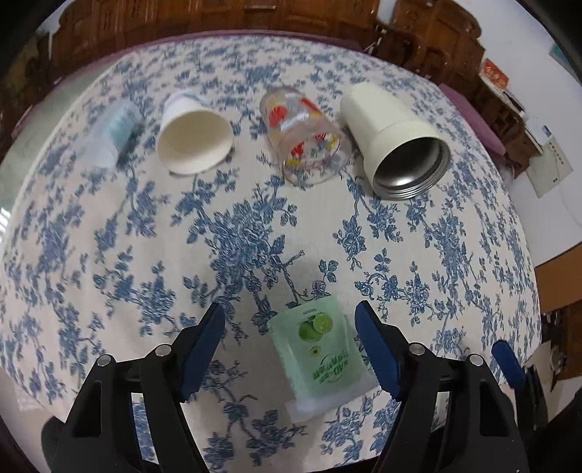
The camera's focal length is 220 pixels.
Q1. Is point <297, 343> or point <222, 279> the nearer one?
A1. point <297, 343>

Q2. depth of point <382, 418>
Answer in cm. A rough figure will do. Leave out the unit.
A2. 14

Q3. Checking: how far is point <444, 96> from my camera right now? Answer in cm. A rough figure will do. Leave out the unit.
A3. 45

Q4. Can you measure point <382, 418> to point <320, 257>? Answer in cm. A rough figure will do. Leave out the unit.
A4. 16

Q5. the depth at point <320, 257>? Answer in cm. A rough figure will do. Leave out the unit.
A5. 19

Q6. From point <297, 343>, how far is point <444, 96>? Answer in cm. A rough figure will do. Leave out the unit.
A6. 78

